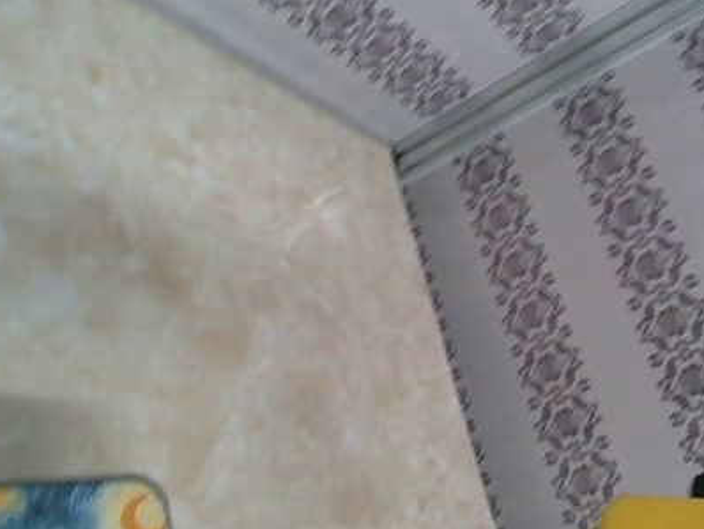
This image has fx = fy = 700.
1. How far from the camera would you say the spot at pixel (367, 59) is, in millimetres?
704 mm
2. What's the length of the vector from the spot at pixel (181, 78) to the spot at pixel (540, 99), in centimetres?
40.6 cm
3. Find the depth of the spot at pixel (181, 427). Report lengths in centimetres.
39.5 cm
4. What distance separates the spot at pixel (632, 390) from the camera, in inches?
25.5 in
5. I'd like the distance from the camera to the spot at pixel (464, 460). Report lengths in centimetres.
63.0 cm
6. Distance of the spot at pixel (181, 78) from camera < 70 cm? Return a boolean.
true
